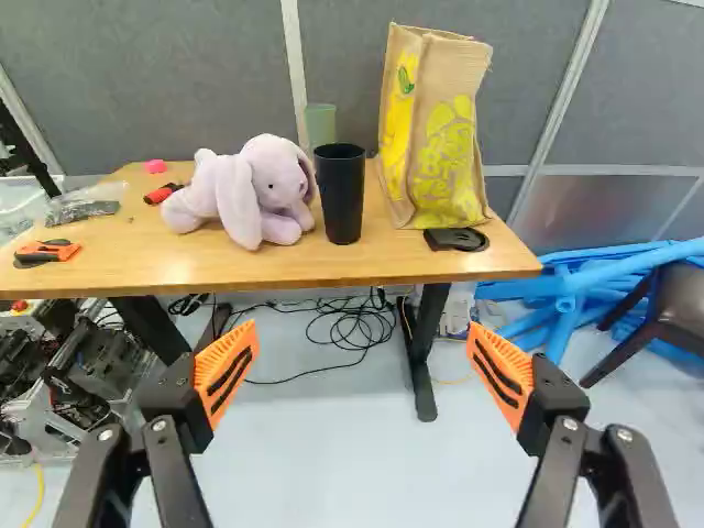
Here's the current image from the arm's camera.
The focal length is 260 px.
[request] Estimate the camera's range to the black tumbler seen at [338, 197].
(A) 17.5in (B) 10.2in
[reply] A
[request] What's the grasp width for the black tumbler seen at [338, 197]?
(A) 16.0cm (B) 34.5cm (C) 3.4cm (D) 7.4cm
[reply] D
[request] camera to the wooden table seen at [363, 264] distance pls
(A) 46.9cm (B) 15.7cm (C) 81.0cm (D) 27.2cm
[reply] A
